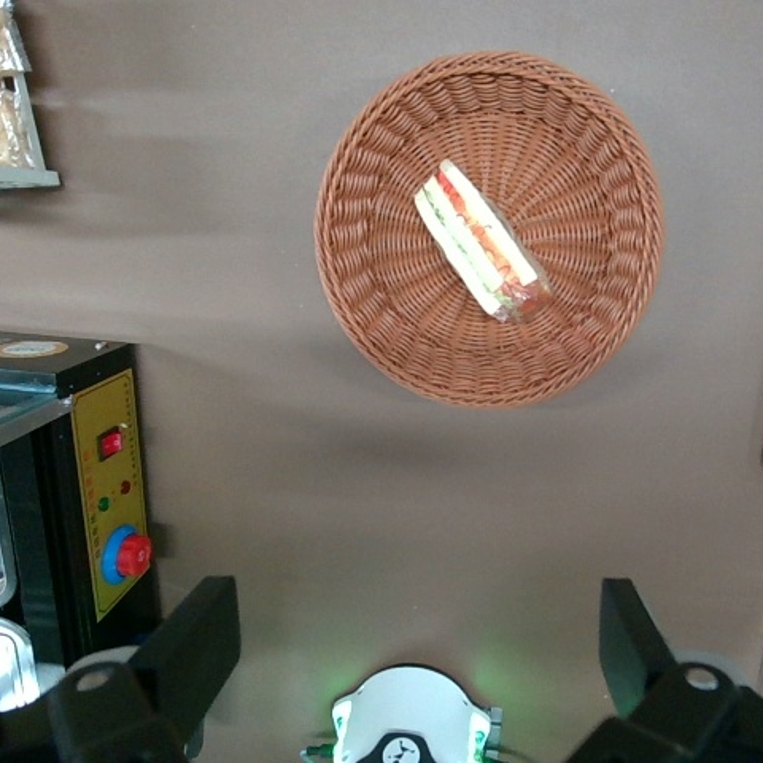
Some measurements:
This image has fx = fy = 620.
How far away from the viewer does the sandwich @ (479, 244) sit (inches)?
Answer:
18.7 in.
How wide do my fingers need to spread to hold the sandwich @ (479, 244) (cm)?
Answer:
5.0 cm.
